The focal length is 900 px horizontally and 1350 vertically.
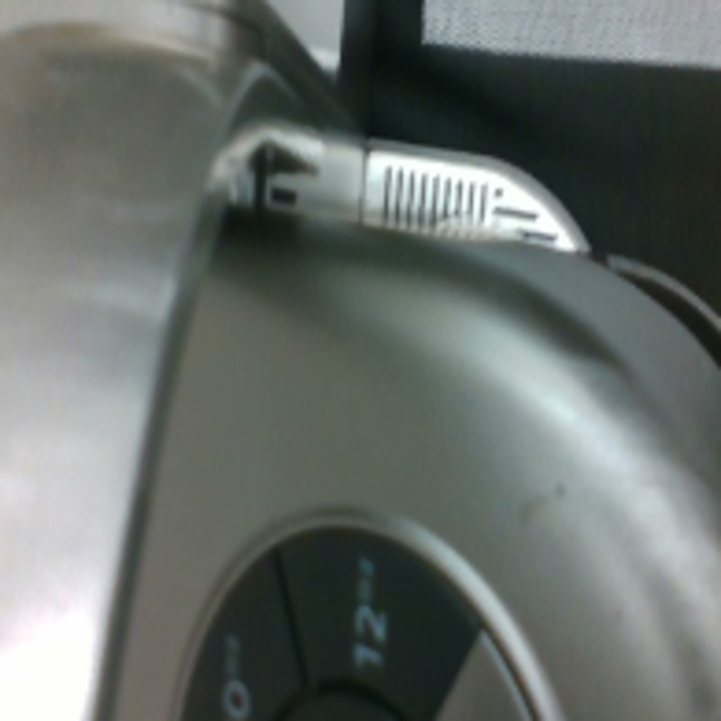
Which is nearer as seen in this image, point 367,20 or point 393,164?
point 367,20

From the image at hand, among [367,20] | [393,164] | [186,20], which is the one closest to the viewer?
[186,20]

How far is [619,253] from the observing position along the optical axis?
44.3 cm

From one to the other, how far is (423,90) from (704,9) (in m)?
0.136

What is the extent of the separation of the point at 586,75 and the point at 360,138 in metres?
0.117

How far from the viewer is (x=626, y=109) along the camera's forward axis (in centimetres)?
43.9

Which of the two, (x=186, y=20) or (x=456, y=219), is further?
(x=456, y=219)

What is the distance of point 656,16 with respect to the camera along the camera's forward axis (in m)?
0.436

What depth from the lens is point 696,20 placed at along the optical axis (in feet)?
1.424

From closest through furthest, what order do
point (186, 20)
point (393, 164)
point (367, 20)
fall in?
point (186, 20), point (367, 20), point (393, 164)

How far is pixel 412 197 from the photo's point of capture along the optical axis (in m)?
0.431

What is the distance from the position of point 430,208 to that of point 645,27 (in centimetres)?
11.9

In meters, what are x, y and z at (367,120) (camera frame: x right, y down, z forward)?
(0.004, -0.077, 0.434)

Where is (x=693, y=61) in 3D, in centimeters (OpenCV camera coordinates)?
(16.0, -9.6, 43.5)

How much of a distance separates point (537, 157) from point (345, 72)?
0.139m

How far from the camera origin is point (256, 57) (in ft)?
0.683

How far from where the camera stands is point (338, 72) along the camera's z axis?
0.321 meters

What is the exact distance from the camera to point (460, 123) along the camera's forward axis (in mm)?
447

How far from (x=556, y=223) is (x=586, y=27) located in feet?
0.226

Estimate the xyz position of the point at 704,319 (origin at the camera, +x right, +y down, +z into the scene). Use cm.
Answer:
(16.8, -1.3, 44.1)

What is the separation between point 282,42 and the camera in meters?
0.227

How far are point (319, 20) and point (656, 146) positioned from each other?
0.199 meters

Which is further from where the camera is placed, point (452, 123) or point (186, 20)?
point (452, 123)
